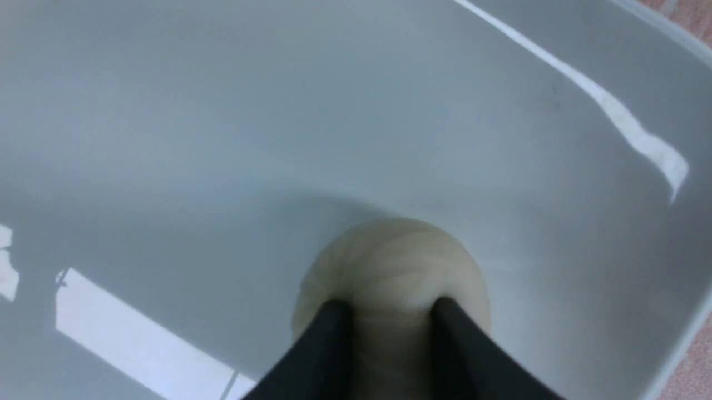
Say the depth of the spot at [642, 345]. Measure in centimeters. ~15.3 cm.
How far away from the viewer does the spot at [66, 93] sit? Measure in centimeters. ~17.9 cm.
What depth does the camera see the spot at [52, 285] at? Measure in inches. ~7.4 in.
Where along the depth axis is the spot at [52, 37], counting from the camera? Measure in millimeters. ~175 mm.
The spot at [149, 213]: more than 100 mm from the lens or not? Yes.
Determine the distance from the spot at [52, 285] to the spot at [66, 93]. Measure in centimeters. ~7.1 cm.
